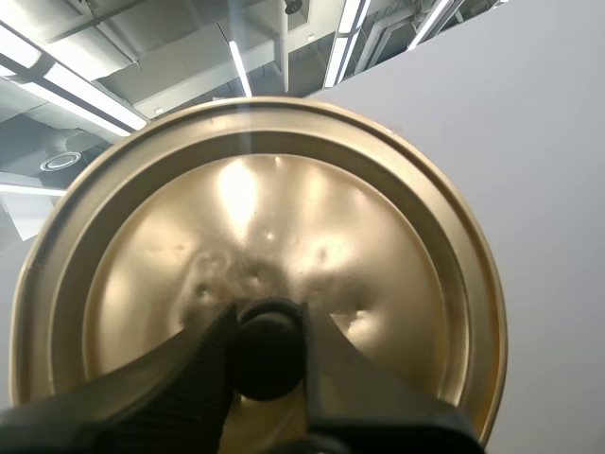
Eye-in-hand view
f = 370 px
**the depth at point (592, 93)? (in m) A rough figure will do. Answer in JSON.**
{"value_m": 0.4}

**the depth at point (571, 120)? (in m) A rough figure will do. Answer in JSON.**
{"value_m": 0.4}

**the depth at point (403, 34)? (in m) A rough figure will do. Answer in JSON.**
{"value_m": 3.3}

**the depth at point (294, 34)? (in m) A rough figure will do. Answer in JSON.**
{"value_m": 2.9}

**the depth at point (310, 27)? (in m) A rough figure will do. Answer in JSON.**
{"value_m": 2.9}

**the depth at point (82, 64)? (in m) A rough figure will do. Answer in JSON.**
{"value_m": 2.2}

